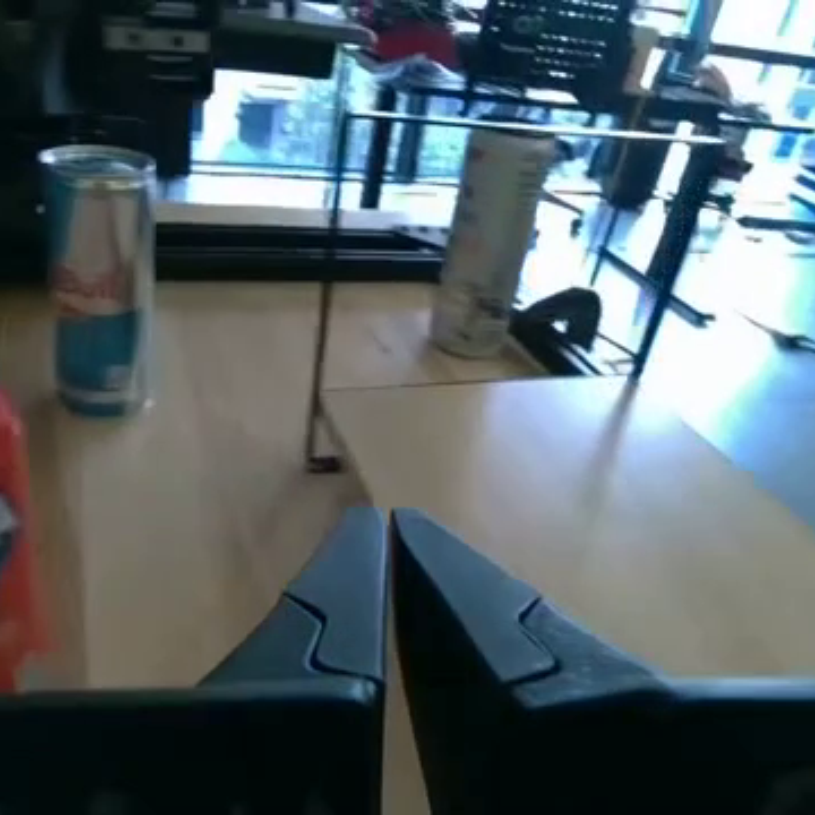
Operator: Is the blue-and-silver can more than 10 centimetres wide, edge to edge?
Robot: no
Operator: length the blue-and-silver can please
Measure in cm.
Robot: 13.9
